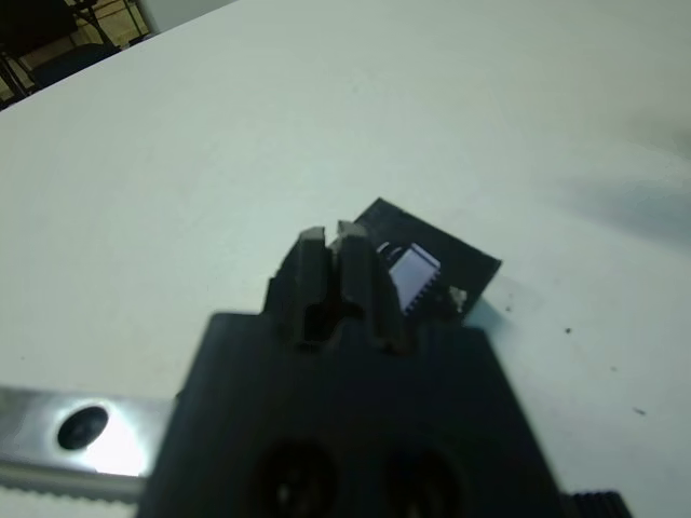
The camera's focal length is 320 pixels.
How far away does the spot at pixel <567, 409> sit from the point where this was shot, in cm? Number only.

10.7

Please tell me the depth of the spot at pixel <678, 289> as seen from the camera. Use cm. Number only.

12.4

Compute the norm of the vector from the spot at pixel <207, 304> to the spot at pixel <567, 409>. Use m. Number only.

0.154

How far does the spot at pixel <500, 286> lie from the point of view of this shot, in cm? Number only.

13.9

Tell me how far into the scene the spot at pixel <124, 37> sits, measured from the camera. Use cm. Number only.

237.2

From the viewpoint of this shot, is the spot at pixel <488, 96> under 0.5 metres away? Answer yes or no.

Yes.

